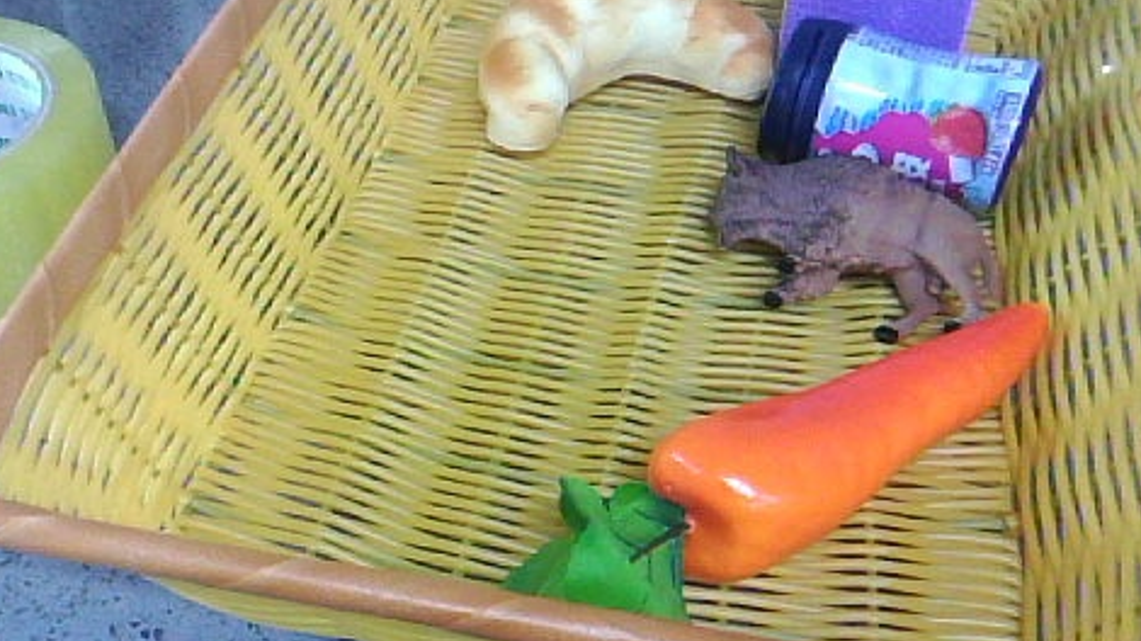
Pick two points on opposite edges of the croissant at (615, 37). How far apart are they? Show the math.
Real size ≈ 10.0 cm
Opposite edges: (478, 70), (742, 7)
Size in the image = √((742 − 478)² + (70 − 7)²) = 271 px
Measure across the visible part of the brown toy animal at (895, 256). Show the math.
Real size ≈ 9.0 cm
Opposite edges: (716, 200), (1001, 290)
Size in the image = √((1001 − 716)² + (290 − 200)²) = 299 px
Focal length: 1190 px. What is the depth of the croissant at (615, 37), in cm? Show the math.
Depth = focal length × real size ÷ size in the image = 1190 × 10.0 ÷ 271 = 43.9 cm
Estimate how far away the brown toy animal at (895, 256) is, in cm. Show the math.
Depth = focal length × real size ÷ size in the image = 1190 × 9.0 ÷ 299 = 35.8 cm
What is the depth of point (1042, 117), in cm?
40.8
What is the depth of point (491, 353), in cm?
36.4
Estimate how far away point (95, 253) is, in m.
0.296
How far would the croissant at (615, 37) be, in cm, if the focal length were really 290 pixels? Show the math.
Depth = focal length × real size ÷ size in the image = 290 × 10.0 ÷ 271 = 10.7 cm
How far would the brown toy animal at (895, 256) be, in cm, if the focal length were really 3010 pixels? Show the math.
Depth = focal length × real size ÷ size in the image = 3010 × 9.0 ÷ 299 = 90.6 cm
